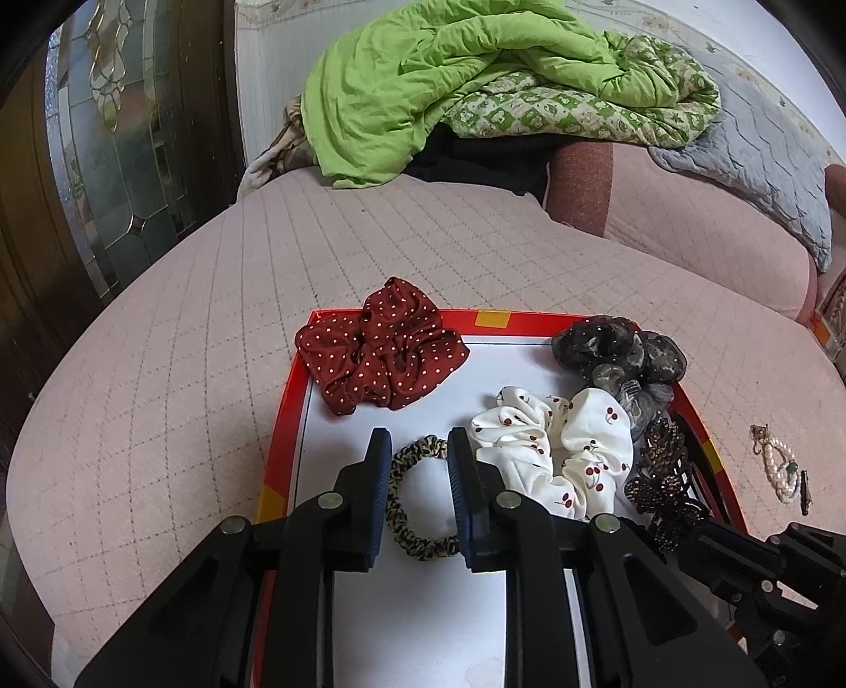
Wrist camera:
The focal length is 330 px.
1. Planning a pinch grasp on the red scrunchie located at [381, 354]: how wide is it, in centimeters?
8.3 centimeters.
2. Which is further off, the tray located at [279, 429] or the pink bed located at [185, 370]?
The pink bed.
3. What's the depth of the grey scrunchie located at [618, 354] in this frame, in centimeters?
17.7 centimeters.
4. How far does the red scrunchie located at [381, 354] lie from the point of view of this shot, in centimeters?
17.7 centimeters.
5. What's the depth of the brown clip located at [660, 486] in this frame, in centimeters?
12.8 centimeters.
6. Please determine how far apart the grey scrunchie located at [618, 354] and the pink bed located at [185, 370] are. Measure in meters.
0.310 meters.
